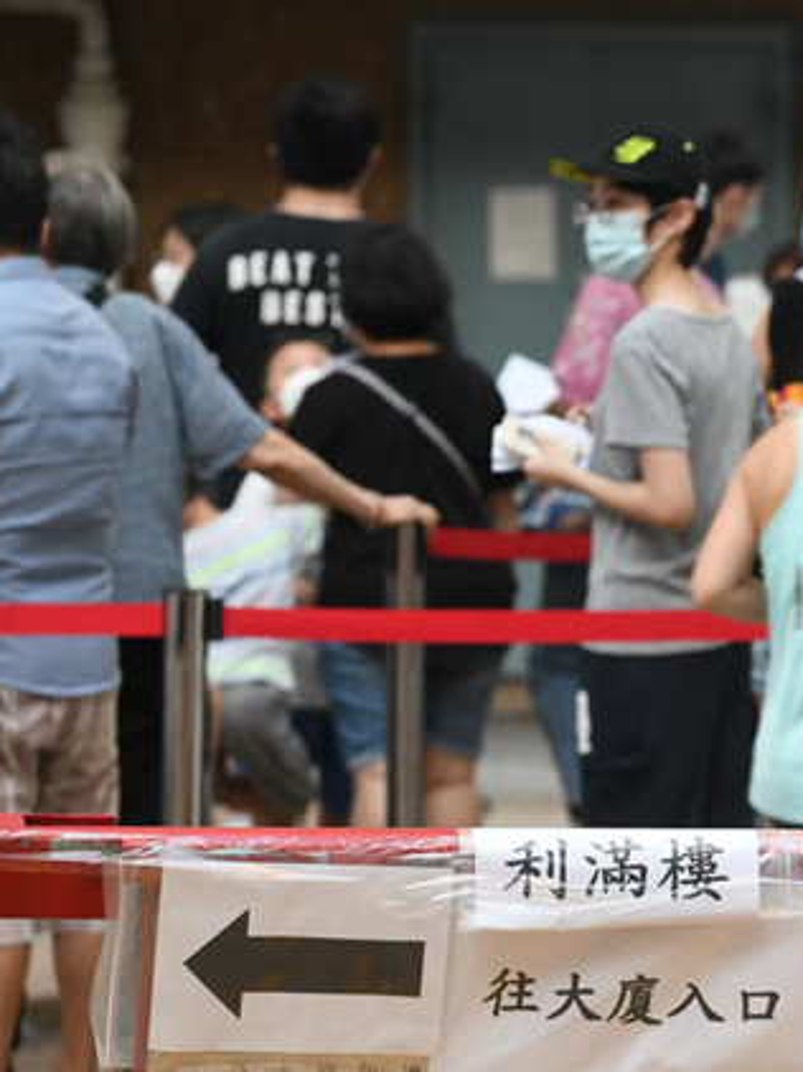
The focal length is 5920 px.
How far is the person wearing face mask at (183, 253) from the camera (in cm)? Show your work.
Endpoints: (233, 203), (155, 298)
Physical span ≈ 36.0 cm
Span in the image = sqrt((233 - 155)^2 + (298 - 203)^2) = 123 px
Distance = focal length * physical span / span in the image = 5920 * 36.0 / 123 = 1732.7 cm
